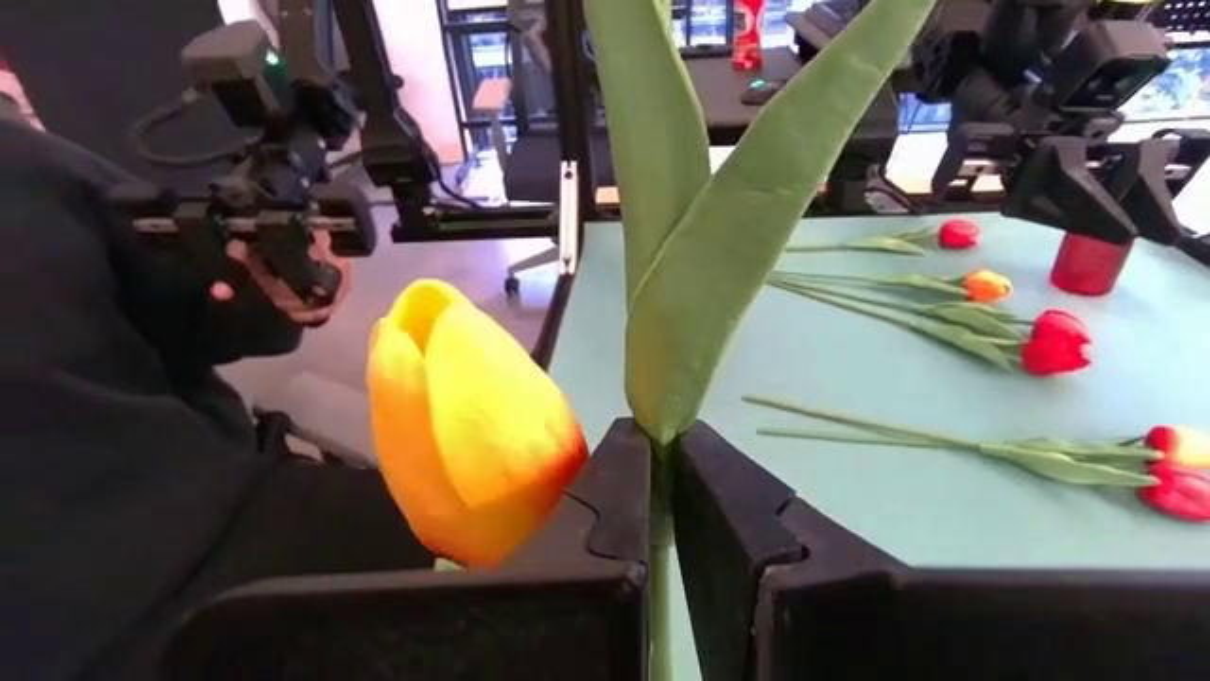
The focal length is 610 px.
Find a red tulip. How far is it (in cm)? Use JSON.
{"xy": [1055, 347], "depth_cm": 54.0}
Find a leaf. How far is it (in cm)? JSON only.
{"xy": [715, 258], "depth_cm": 9.9}
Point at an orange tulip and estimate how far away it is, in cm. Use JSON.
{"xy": [989, 286], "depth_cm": 63.8}
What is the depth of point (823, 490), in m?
0.46
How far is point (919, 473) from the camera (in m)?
0.47
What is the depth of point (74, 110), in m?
1.90
